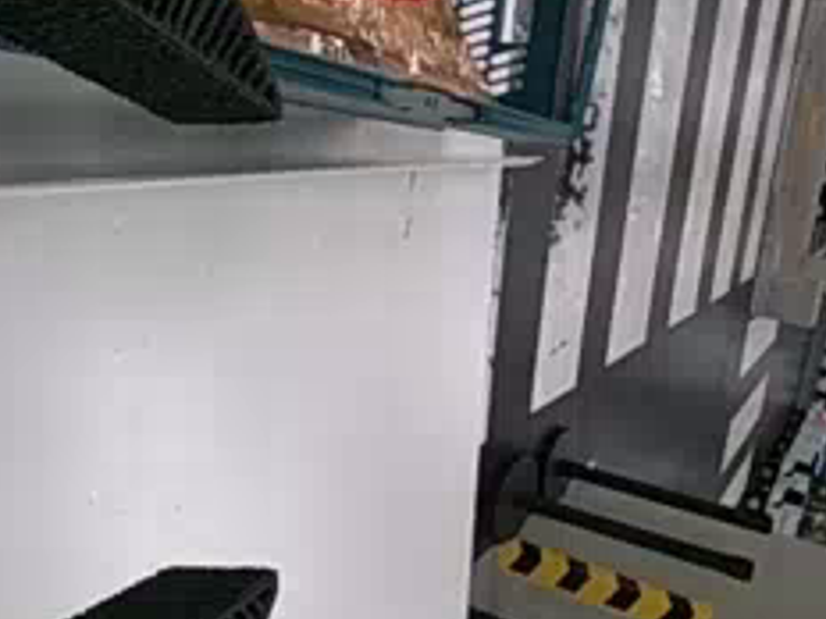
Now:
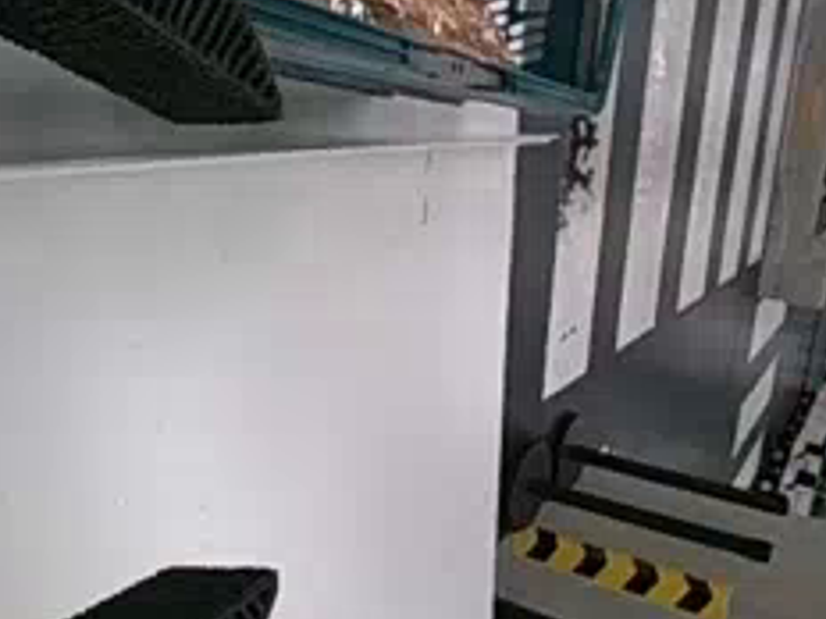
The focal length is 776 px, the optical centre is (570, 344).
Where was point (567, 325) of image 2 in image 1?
[557, 340]
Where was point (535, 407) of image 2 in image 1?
[522, 421]
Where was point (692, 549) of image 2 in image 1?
[676, 566]
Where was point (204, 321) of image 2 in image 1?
[185, 335]
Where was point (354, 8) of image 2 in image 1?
[332, 46]
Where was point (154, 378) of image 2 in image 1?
[134, 389]
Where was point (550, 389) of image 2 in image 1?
[537, 403]
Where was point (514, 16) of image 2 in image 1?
[497, 46]
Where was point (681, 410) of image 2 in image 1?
[670, 426]
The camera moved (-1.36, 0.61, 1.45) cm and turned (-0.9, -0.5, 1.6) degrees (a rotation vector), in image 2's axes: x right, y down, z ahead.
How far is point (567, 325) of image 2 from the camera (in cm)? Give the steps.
In image 1: (557, 340)
Lens distortion: small
Without the rotation = (557, 340) rotated by (0.9, 0.5, -1.6) degrees = (563, 328)
Shift in x = 563 − 567 = -4 px, too small to triangulate
Depth ≈ 289.2 cm
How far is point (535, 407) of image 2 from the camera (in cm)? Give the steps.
In image 1: (522, 421)
Lens distortion: small
Without the rotation = (522, 421) rotated by (0.9, 0.5, -1.6) degrees = (531, 410)
Shift in x = 531 − 535 = -4 px, too small to triangulate
Depth ≈ 277.6 cm
